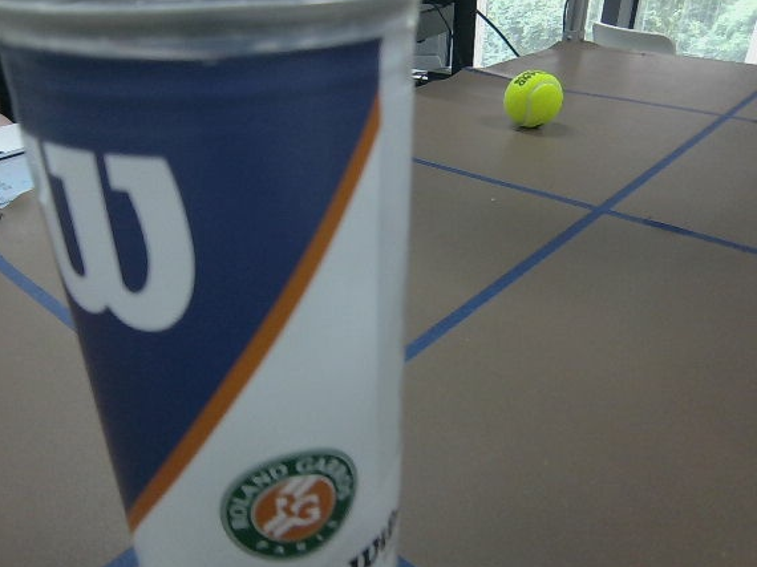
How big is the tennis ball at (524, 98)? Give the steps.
Physical size ≈ 6.7 cm
Edge pixels: (504, 98), (562, 98)
Apparent size = 562 − 504 = 58 px
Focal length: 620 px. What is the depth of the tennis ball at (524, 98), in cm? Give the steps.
Depth = focal length × physical size / apparent size = 620 × 6.7 / 58 = 71.6 cm
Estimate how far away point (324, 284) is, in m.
0.115
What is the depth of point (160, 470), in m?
0.128
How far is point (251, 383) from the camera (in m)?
0.116
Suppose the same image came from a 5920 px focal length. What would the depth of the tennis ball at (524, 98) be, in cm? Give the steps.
Depth = focal length × physical size / apparent size = 5920 × 6.7 / 58 = 683.9 cm
